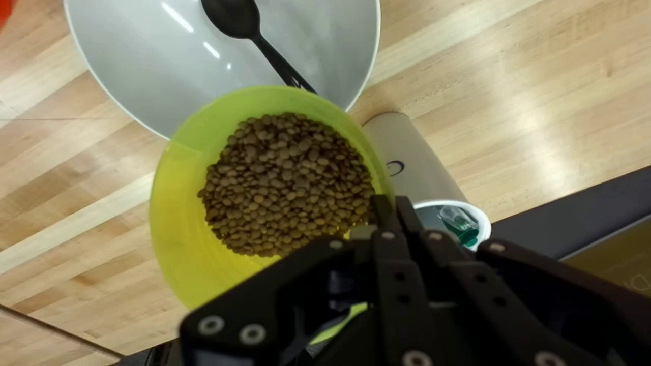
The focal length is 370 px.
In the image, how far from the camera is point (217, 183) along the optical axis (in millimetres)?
202

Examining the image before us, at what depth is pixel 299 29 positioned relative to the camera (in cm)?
27.6

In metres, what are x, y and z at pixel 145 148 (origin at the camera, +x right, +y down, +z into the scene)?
(-0.170, -0.032, 0.351)

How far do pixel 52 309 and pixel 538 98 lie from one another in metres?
0.660

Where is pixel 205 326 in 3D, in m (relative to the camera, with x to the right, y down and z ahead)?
(-0.027, 0.033, 0.085)

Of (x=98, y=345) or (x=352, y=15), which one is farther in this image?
(x=98, y=345)

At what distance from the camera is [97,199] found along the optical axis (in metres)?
0.389

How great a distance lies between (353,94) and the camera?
0.831ft

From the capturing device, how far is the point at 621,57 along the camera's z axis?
0.333 meters

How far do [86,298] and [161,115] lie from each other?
1.284ft

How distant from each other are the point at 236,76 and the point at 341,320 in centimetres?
22.3

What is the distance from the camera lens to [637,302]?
9.6 cm

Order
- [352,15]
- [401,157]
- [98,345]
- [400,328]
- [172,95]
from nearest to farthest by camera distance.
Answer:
[400,328] < [352,15] < [172,95] < [401,157] < [98,345]

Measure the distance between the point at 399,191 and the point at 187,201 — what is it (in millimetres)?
143

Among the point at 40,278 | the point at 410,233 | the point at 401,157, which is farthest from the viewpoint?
the point at 40,278

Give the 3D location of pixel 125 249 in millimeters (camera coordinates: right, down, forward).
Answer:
(-243, 81, 452)

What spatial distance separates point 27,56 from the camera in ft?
0.933

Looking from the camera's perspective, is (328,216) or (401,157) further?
(401,157)

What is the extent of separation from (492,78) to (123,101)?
0.300 metres

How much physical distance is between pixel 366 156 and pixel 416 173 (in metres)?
0.103

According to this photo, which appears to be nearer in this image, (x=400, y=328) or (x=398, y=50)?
(x=400, y=328)

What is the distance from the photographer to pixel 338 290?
0.400 ft

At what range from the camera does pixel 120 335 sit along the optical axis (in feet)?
1.950
